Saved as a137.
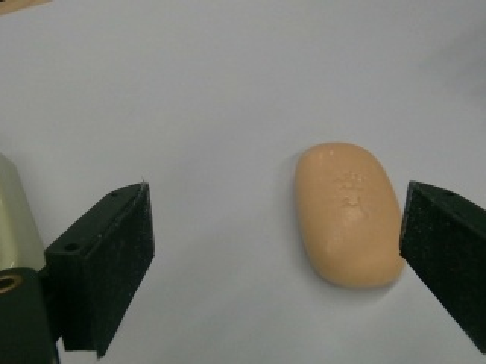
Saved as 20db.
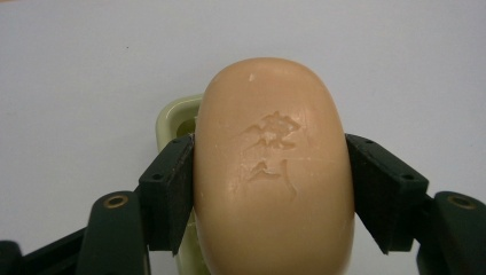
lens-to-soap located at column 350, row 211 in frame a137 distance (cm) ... 17
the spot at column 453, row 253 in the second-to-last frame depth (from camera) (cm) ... 8
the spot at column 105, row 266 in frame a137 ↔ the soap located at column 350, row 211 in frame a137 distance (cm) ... 13
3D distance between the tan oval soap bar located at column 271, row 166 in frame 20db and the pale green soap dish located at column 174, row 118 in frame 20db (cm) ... 9
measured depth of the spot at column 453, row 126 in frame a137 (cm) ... 24
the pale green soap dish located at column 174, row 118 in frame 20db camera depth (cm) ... 15
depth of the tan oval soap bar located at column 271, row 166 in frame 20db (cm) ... 7
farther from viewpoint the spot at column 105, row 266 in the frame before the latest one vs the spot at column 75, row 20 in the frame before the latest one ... spot at column 75, row 20 in the frame before the latest one
